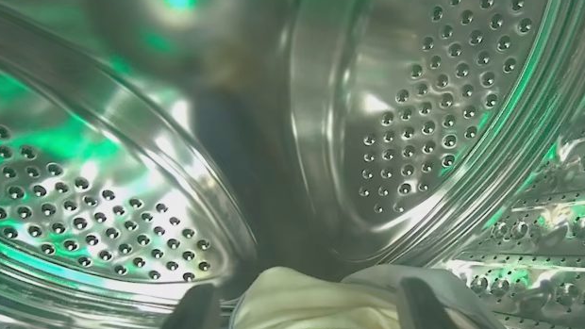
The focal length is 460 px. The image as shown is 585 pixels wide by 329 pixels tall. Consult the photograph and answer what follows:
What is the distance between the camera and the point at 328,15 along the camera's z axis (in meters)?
0.267

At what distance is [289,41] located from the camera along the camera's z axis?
10.48 inches

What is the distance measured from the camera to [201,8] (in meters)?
0.247

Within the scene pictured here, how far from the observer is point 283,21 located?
260mm

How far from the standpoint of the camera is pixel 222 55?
260 mm

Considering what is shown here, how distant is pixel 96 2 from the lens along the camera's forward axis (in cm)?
23.9

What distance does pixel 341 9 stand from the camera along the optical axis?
0.879 ft

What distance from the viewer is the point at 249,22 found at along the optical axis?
10.06 inches
